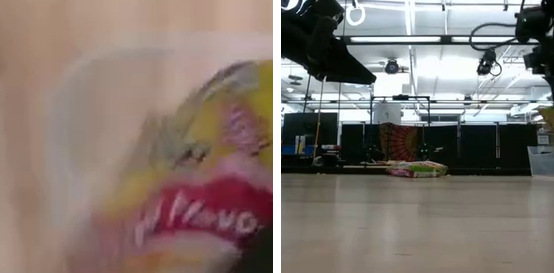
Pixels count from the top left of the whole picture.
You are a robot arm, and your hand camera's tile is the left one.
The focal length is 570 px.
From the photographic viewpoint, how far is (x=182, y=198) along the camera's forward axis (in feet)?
0.359

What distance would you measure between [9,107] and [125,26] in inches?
2.33

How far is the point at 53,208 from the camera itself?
0.897 feet

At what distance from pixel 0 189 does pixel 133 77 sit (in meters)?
0.076

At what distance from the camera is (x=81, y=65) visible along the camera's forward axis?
0.254 m

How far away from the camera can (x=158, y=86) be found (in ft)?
0.854

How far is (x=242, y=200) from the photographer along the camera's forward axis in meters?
0.105

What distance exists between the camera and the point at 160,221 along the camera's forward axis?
111 millimetres

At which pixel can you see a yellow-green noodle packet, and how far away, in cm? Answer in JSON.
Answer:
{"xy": [205, 184], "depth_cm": 10.8}

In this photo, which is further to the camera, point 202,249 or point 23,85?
point 23,85

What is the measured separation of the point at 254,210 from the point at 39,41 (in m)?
0.166

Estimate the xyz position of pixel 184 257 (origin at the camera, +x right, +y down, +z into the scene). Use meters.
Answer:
(0.009, 0.023, 0.107)

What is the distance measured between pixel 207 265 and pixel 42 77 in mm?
164

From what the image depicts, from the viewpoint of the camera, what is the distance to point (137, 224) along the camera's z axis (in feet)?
0.372

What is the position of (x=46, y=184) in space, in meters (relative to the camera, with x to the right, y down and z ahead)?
(-0.039, 0.021, 0.269)

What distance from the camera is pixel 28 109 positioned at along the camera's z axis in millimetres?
257

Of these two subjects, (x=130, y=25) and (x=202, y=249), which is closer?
(x=202, y=249)
